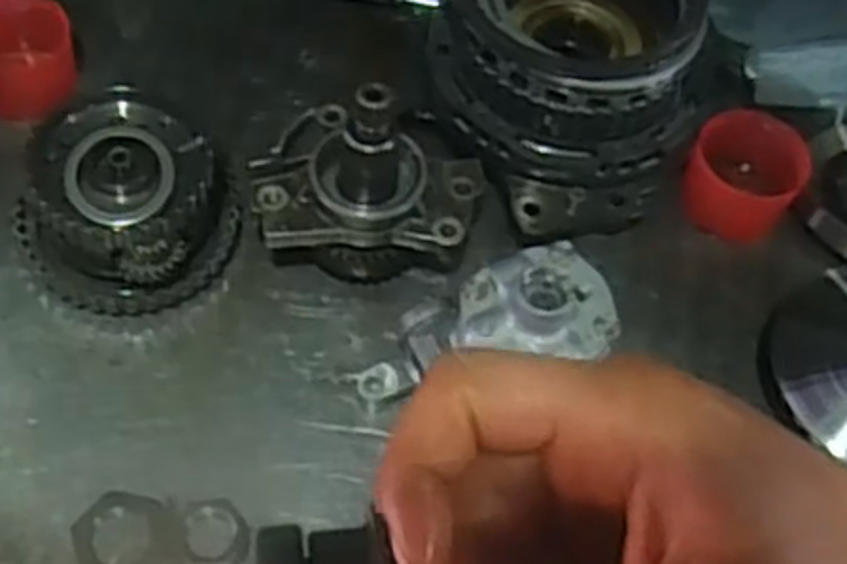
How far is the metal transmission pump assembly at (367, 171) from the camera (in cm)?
61.1
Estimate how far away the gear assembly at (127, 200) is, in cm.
61.4
